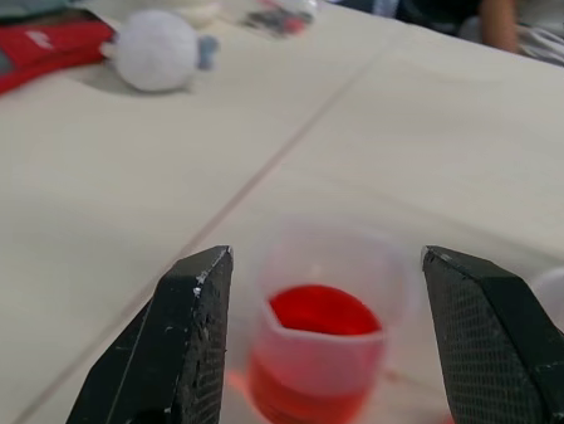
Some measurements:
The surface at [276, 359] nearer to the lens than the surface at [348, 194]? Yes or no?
Yes.
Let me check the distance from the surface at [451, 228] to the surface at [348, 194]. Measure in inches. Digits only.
3.2
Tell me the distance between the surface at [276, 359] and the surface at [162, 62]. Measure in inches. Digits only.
13.0
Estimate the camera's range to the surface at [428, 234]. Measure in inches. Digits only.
14.3
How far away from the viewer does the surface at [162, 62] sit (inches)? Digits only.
17.7
